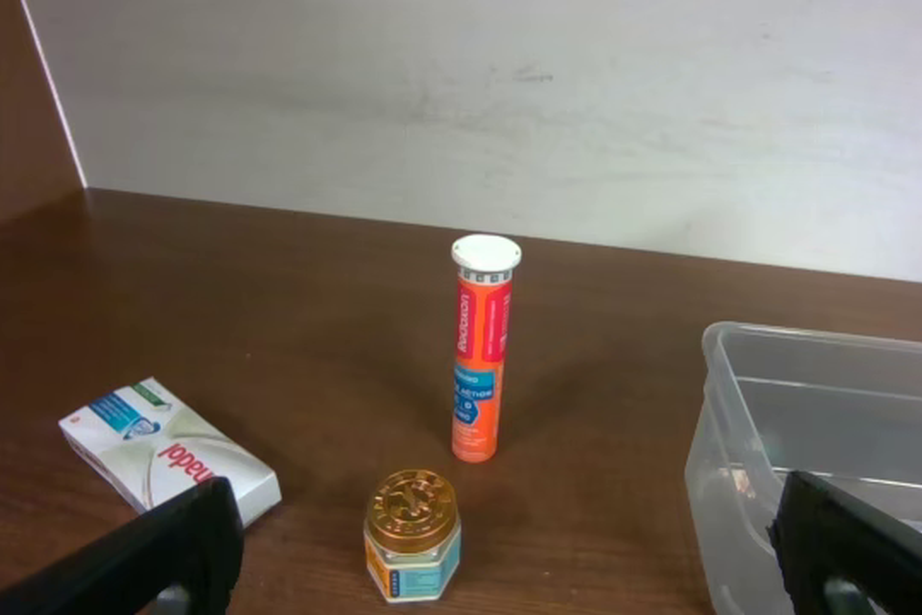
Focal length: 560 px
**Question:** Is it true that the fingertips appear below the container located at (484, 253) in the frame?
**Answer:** Yes.

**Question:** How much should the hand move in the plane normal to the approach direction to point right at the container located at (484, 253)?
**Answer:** 15 mm left; 25 mm down.

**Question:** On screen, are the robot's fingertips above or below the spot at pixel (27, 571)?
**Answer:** Above.

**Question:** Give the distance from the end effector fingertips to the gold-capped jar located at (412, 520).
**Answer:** 158 mm.

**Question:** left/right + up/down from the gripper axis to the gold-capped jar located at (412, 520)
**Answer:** 43 mm left; 113 mm down.

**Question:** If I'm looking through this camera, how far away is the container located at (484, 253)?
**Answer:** 277 mm.

